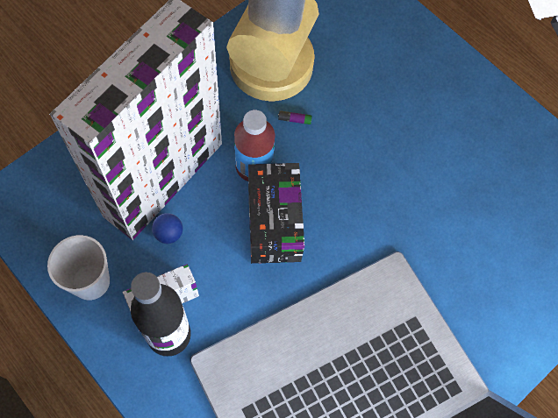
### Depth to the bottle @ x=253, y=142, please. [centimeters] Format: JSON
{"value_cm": 92.8}

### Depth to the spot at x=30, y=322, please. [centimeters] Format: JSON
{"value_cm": 174.1}

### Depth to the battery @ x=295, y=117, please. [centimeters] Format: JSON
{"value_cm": 105.5}

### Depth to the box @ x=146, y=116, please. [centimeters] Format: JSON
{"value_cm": 78.2}

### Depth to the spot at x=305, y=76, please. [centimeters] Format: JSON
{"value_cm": 106.1}

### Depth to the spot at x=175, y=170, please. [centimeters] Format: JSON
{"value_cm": 95.3}

